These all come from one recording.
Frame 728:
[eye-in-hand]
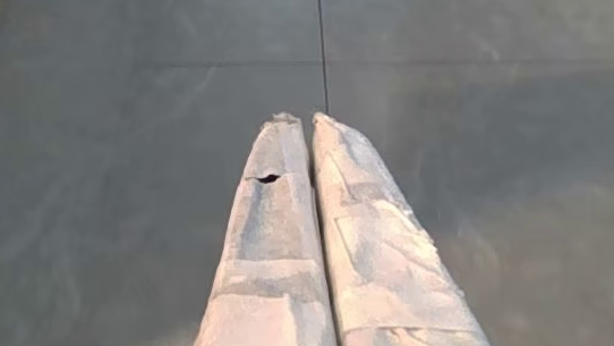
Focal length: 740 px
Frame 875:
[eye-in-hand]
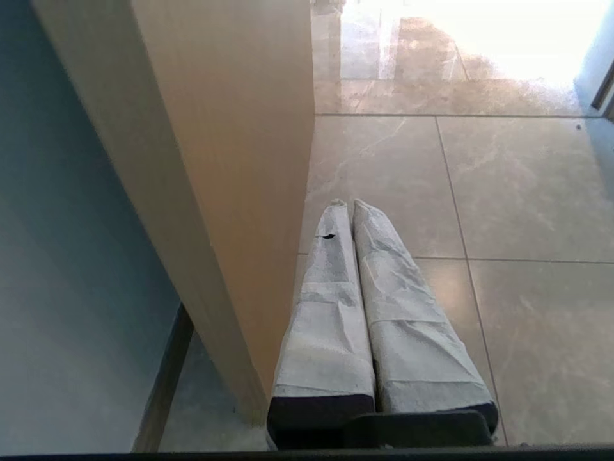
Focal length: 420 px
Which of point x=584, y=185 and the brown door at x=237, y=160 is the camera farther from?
point x=584, y=185
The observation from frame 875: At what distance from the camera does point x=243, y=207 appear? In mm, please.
479
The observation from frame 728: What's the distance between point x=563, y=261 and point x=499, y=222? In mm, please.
93
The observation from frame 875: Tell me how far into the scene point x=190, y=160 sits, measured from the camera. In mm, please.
318
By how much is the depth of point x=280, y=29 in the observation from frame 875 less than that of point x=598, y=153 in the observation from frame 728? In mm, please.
390
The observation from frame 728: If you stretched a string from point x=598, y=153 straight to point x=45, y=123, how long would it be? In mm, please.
822
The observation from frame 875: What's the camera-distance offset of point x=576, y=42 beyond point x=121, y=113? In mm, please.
1462
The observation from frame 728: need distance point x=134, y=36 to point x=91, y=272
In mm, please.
507
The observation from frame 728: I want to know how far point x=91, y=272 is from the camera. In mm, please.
918
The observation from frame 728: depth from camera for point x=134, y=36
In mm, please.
1269
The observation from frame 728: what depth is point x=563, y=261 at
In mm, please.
961
